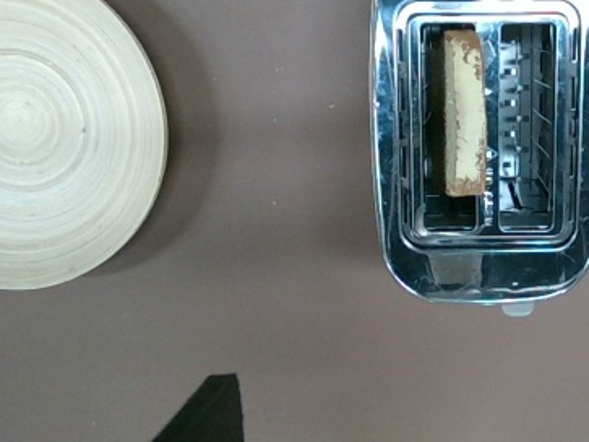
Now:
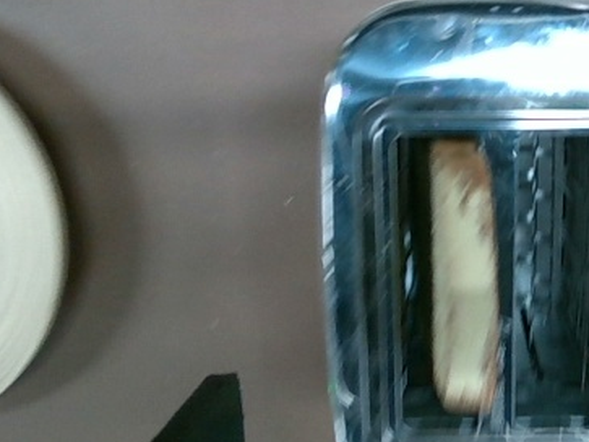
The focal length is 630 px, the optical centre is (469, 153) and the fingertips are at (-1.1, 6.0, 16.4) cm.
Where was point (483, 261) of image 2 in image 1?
[477, 91]
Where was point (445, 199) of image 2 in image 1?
[453, 55]
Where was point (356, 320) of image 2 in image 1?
[394, 149]
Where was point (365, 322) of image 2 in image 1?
[400, 152]
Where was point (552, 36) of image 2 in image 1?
out of view
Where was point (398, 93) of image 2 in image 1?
out of view
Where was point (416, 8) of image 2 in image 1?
out of view
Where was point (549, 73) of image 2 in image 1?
out of view
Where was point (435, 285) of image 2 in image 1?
[446, 111]
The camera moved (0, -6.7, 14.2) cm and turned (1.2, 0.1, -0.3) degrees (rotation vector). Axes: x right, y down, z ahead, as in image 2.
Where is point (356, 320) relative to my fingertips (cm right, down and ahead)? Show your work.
In image 1: (394, 149)
Lens distortion: small
Corrected for the turn = (394, 149) rotated by (-1.2, -0.1, 0.3) degrees = (393, 162)
Parallax in y = 162 − 320 = -158 px
Pixels from centre = 162 − 153 = 9 px
Depth = (focal length × move down − pixels from centre × move ahead) / parallax = (630 × (-6.7) − 9 × 14.2) / (-158) = (-4221 − 127.8) / (-158) = -4348.8 / (-158) = 27.5 cm
Right of the camera = (x − centre x) × depth / focal length = (356 − 469) × 27.5 / 630 = -4.9 cm
Down from the camera = (y − centre y) × depth / focal length = (320 − 153) × 27.5 / 630 = 7.3 cm
From the fingertips = (right, down, depth) − fingertips = (-4.9, 7.3, 27.5) − (-1.1, 6.0, 16.4) = (-3.8, 1.3, 11.1) cm
If I closed now, would that point be between the fingertips? no
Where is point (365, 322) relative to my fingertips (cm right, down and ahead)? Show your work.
In image 1: (400, 152)
Lens distortion: small
Corrected for the turn = (400, 152) rotated by (-1.2, -0.1, 0.3) degrees = (399, 165)
Parallax in y = 165 − 322 = -157 px
Pixels from centre = 165 − 153 = 12 px
Depth = (focal length × move down − pixels from centre × move ahead) / parallax = (630 × (-6.7) − 12 × 14.2) / (-157) = (-4221 − 170.4) / (-157) = -4391.4 / (-157) = 28.0 cm
Right of the camera = (x − centre x) × depth / focal length = (365 − 469) × 28.0 / 630 = -4.6 cm
Down from the camera = (y − centre y) × depth / focal length = (322 − 153) × 28.0 / 630 = 7.5 cm
From the fingertips = (right, down, depth) − fingertips = (-4.6, 7.5, 28.0) − (-1.1, 6.0, 16.4) = (-3.5, 1.5, 11.6) cm
If I closed now, would that point be between the fingertips? no
